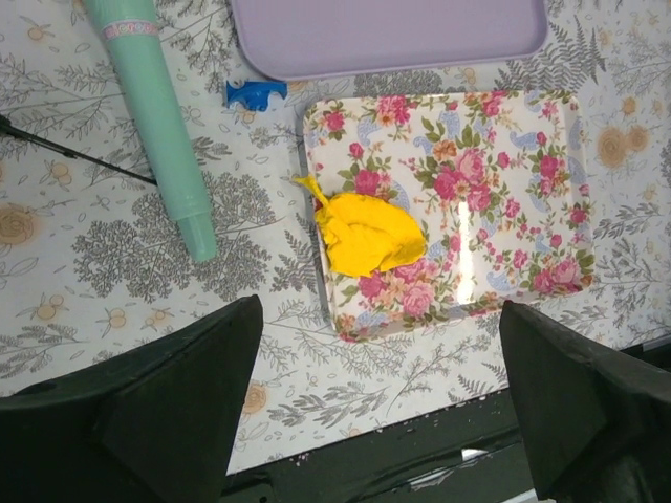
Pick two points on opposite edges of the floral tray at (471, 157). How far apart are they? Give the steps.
True span ≈ 21.4 cm
Edges: (438, 95), (468, 315)
Span in the image = √((468 − 438)² + (315 − 95)²) = 222 px
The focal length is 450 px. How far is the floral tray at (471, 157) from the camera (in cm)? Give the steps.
Depth = focal length × true span ÷ span in the image = 450 × 21.4 ÷ 222 = 43.4 cm
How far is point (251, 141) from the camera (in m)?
0.38
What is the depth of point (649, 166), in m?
0.53
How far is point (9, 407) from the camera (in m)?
0.06
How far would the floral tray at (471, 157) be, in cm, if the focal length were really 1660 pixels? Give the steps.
Depth = focal length × true span ÷ span in the image = 1660 × 21.4 ÷ 222 = 160.0 cm
